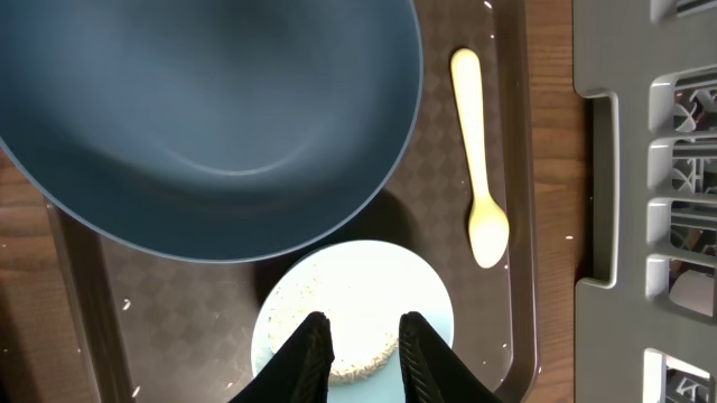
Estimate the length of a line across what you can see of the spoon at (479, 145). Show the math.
Actual size ~ 15.8 cm
Endpoints: (470, 50), (492, 265)
Size in the image = sqrt((492 - 470)**2 + (265 - 50)**2) = 216 px
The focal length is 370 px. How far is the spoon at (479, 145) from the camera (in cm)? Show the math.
Depth = focal length * actual size / size in the image = 370 * 15.8 / 216 = 27.1 cm
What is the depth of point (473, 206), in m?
0.270
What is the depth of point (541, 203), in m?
0.295
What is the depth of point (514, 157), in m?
0.277
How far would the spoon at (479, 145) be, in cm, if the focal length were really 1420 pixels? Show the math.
Depth = focal length * actual size / size in the image = 1420 * 15.8 / 216 = 103.9 cm
